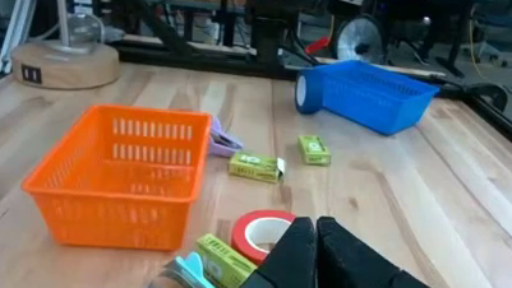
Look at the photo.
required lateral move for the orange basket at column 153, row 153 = left
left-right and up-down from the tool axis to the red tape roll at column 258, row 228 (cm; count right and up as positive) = -3.1, -10.1
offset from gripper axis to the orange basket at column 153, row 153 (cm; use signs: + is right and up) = -14.0, -7.3
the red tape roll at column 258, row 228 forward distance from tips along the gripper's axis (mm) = 192
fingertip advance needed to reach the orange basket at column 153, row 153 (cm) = 29.3
